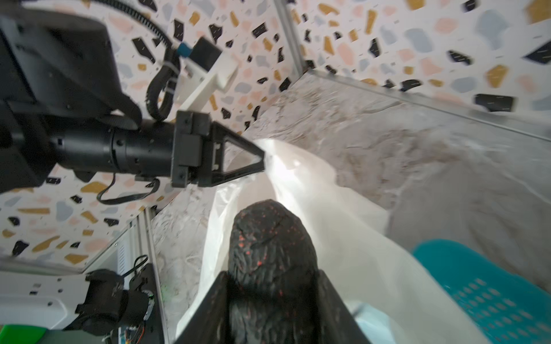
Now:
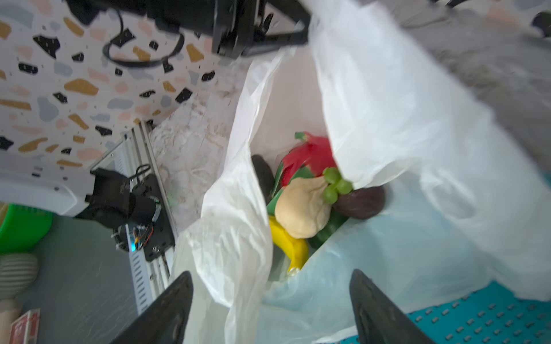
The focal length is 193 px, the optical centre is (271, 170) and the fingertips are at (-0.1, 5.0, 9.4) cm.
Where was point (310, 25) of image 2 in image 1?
[265, 158]
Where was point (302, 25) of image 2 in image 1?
[258, 158]
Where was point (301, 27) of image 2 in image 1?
[258, 160]
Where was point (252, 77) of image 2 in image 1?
[220, 197]
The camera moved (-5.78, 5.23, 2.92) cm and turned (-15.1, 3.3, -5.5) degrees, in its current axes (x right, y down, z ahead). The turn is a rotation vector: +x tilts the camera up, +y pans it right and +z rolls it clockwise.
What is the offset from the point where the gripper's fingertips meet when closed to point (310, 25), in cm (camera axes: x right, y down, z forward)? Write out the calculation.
Match in image 1: (265, 158)
Lens distortion: small, but non-square pixels can throw off triangulation
Depth ≈ 18.6 cm
Right of the camera ≈ 3.8 cm
Down from the camera ≈ -13.1 cm
From the fingertips = (right, down, depth) − fingertips = (3.8, -13.1, 18.6) − (-0.1, 5.0, 9.4) = (3.9, -18.1, 9.2) cm
Between the fingers? no
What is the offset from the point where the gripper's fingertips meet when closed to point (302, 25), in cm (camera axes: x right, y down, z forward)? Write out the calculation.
Match in image 1: (258, 158)
Lens distortion: small, but non-square pixels can throw off triangulation
Depth ≈ 18.8 cm
Right of the camera ≈ 3.0 cm
Down from the camera ≈ -13.2 cm
From the fingertips = (right, down, depth) − fingertips = (3.0, -13.2, 18.8) − (-0.1, 5.0, 9.4) = (3.1, -18.2, 9.4) cm
Between the fingers? no
